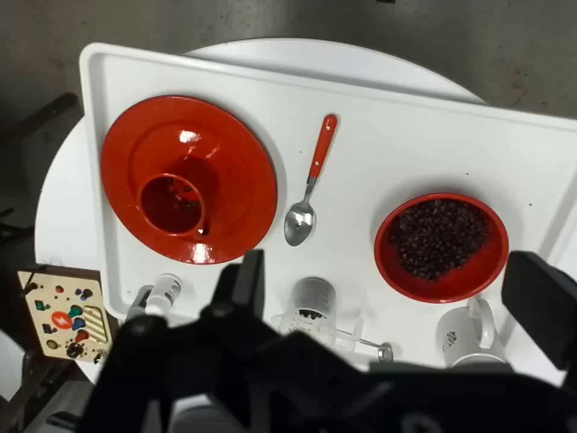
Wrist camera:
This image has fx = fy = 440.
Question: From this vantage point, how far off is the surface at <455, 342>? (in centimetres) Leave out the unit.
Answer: 60.9

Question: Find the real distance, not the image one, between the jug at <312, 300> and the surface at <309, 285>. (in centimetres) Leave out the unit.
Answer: 4.1

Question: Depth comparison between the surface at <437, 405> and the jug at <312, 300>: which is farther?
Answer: jug at <312, 300>

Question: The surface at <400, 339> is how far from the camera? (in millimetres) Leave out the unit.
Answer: 713

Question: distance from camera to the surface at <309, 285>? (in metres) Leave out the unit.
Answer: 0.668

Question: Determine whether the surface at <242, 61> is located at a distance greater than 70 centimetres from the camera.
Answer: No.

